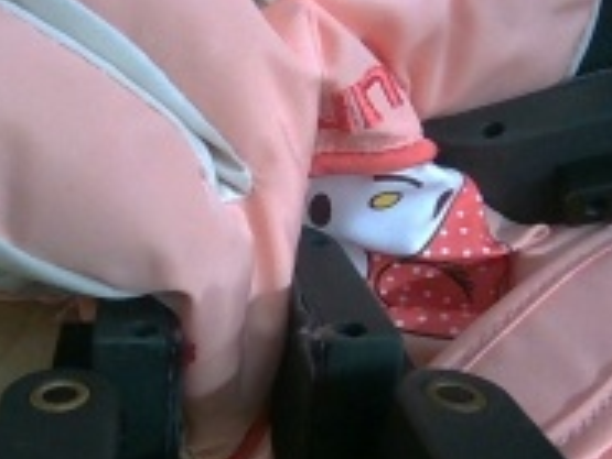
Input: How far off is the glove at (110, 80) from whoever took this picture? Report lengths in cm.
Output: about 6.6 cm
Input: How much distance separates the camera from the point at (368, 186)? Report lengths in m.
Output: about 0.091 m
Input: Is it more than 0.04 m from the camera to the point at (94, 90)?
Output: yes
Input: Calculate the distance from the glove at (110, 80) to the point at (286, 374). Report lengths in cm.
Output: about 3.9 cm
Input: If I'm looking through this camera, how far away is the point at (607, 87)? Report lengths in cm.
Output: about 9.4 cm
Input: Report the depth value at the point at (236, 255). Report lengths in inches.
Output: about 3.0 in
